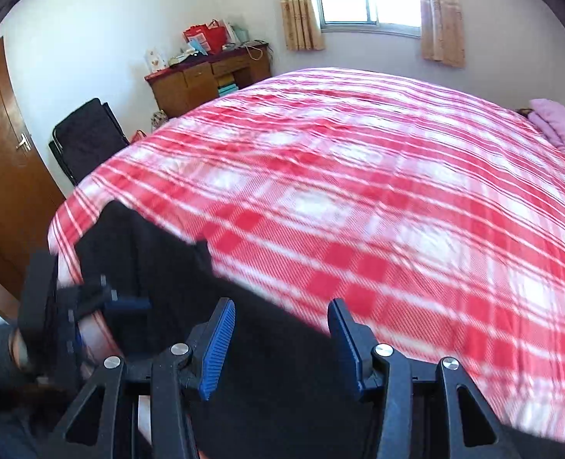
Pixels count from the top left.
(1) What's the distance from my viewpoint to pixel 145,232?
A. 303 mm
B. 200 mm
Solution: A.
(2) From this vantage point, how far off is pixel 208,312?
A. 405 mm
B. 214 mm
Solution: B.
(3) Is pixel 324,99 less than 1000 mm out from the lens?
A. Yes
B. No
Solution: A.
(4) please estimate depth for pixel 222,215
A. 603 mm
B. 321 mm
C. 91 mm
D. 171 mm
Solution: B.
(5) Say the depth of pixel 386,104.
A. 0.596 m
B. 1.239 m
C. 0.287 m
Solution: A.
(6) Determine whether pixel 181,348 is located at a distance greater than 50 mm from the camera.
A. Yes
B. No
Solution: A.
